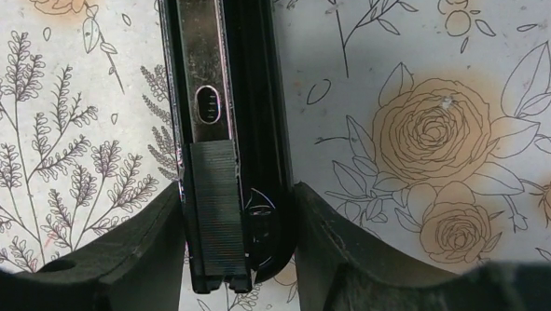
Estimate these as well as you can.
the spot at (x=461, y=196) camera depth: 154mm
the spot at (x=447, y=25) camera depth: 134mm
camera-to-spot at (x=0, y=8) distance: 131mm
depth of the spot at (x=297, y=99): 142mm
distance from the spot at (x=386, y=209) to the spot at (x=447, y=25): 68mm
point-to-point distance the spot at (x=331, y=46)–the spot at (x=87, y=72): 87mm
